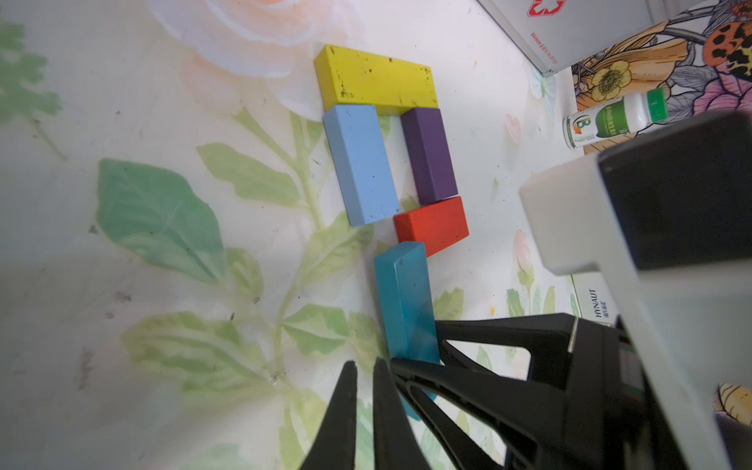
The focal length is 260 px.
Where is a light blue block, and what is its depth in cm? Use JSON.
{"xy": [351, 121], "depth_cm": 14.3}
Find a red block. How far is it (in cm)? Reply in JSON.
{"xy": [434, 224], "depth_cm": 17.7}
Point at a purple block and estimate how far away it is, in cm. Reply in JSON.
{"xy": [421, 121], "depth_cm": 18.0}
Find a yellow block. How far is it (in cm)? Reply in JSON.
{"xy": [358, 77], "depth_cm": 15.0}
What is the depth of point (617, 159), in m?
0.070
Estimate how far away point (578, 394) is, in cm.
9.5
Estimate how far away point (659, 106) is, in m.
0.339
